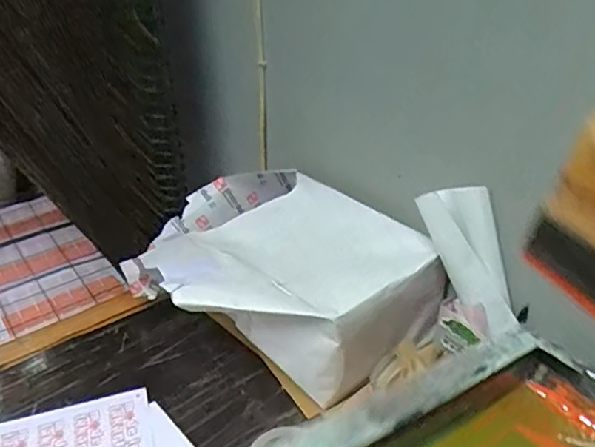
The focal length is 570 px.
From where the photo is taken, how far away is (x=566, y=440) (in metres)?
0.499

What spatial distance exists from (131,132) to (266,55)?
0.292 meters

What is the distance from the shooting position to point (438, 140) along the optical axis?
1.132m

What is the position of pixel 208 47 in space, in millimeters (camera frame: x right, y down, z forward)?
(-182, -358, 1154)

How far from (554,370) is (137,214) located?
2.877 feet

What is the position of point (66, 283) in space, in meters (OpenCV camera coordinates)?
(-0.661, 0.172, 1.619)

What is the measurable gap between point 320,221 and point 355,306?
0.710ft

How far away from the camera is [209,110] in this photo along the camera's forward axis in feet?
4.124

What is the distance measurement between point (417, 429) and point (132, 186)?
83.9 centimetres

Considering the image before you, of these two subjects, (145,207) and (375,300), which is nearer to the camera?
(375,300)

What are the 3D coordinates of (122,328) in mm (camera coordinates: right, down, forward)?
(-278, 167, 900)

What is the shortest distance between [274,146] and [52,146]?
0.389 metres

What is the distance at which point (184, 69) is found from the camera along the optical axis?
1.140 meters

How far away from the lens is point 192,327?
0.880 meters

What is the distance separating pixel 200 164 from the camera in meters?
1.148

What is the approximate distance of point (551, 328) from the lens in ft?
2.357

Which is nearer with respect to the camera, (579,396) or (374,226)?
(579,396)

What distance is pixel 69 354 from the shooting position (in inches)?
33.58

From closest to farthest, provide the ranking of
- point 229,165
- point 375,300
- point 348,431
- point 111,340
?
1. point 348,431
2. point 375,300
3. point 111,340
4. point 229,165

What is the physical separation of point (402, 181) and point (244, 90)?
0.428 meters

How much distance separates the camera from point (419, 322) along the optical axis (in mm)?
813

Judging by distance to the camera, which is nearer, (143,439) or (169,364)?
(143,439)

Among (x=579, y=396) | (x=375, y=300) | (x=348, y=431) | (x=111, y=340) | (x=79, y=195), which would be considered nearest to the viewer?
(x=348, y=431)
